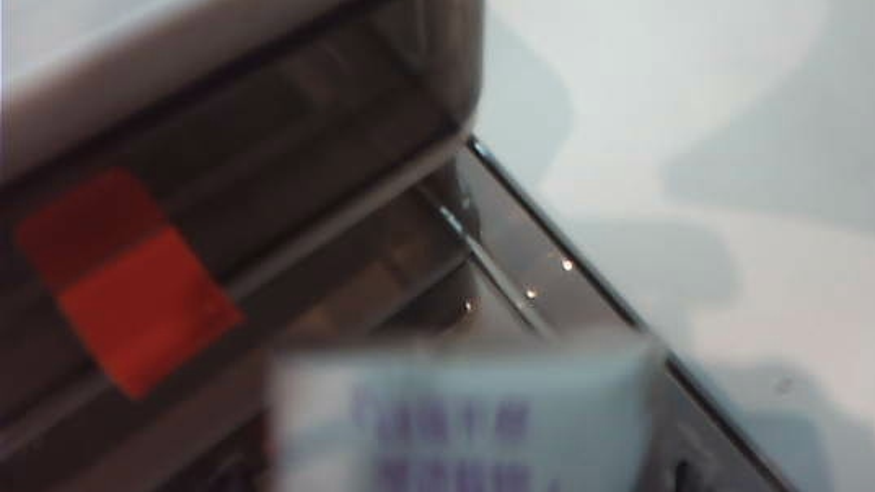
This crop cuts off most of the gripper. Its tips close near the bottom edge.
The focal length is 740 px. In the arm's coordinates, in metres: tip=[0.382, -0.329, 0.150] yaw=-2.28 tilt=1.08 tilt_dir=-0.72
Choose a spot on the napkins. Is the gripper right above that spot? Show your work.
Napkins: at (474, 470)
Spot straight below the gripper: (462, 490)
Error right in the image ≈ 0.001 m
Error up in the image ≈ 0.002 m
Image right, in the arm's axes = (cos(yaw), sin(yaw)) = (cos(-2.28), sin(-2.28)) = (-0.651, -0.759)
Image up, in the arm's axes = (-sin(yaw), cos(yaw)) = (0.759, -0.651)
Move = error right × image right + error up × image up = 0.001 × (-0.651, -0.759) + 0.002 × (0.759, -0.651) = (0.001, -0.002) m
Target = tip + move = (0.382, -0.329) + (0.001, -0.002) = (0.383, -0.331) m
Length of the move = √(0.001² + (-0.002)²) = 0.002 m
Lined up (within 0.02 m)? 0.002 < 0.02, so yes
